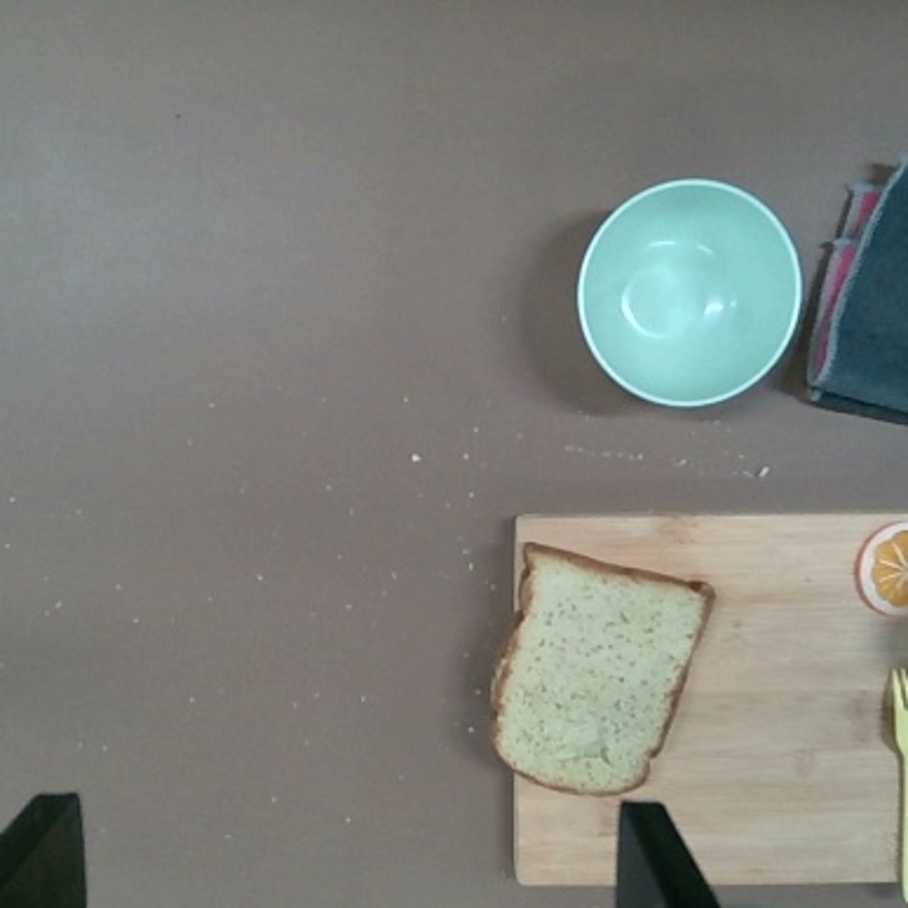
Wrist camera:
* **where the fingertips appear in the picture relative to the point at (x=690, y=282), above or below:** Below.
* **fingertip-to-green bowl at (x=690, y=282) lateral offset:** Right 17.0 centimeters.
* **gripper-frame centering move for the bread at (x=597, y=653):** Right 11.9 centimeters, down 7.7 centimeters.
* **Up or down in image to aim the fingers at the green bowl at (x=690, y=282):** Up.
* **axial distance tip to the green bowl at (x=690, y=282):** 37.2 centimeters.
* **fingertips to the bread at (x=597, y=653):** 38.8 centimeters.
